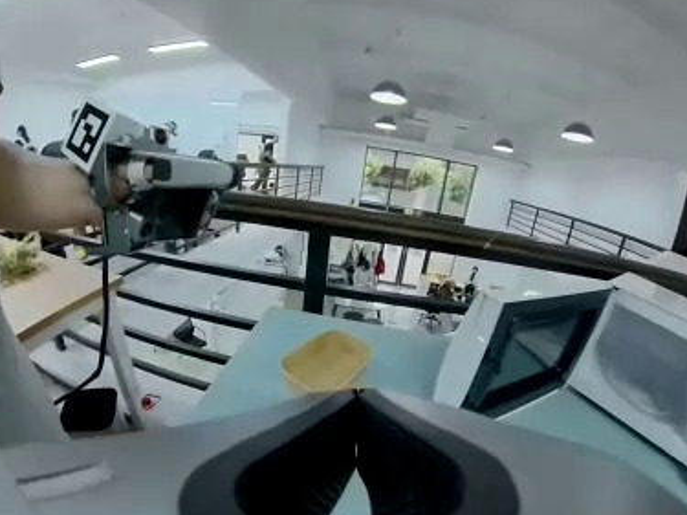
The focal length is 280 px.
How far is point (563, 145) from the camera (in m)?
5.36
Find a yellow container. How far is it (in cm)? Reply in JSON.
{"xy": [328, 363], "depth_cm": 53.7}
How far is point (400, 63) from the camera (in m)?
4.76
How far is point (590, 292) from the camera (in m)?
0.39
